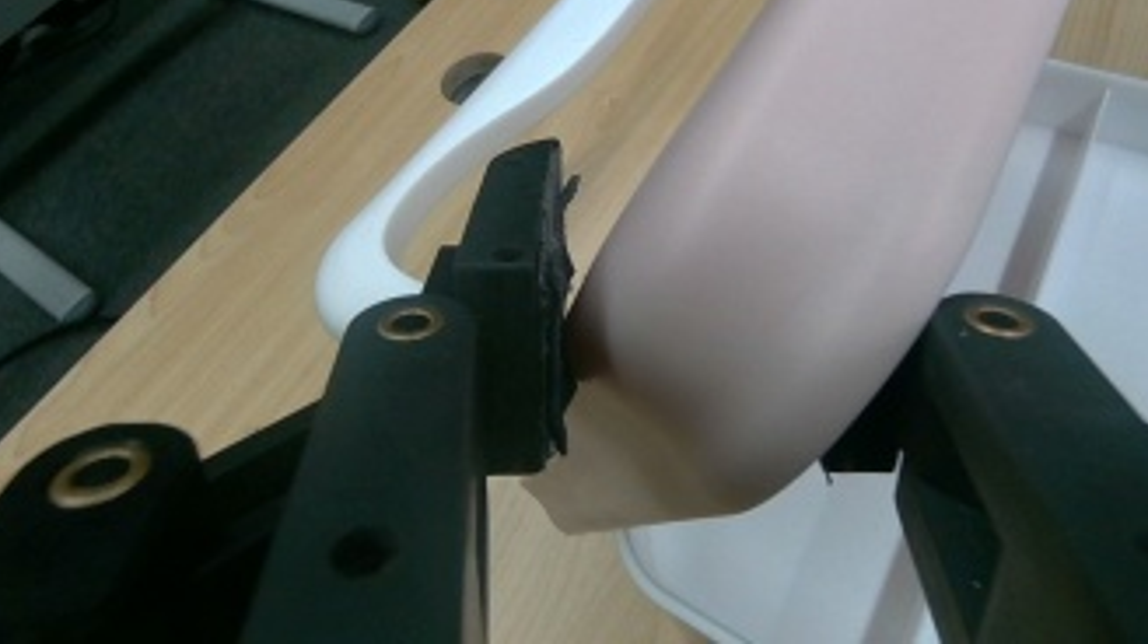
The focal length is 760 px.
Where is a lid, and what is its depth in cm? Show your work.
Position in the image: (862, 120)
Edge pixels: (717, 75), (968, 242)
Span in the image = sqrt((968 - 717)^2 + (242 - 75)^2) = 301 px
Actual span: about 3.2 cm
Depth = focal length * actual span / span in the image = 760 * 3.2 / 301 = 8.1 cm
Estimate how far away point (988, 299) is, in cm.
8.3
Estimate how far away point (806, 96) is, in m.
0.081
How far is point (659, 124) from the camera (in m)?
0.454
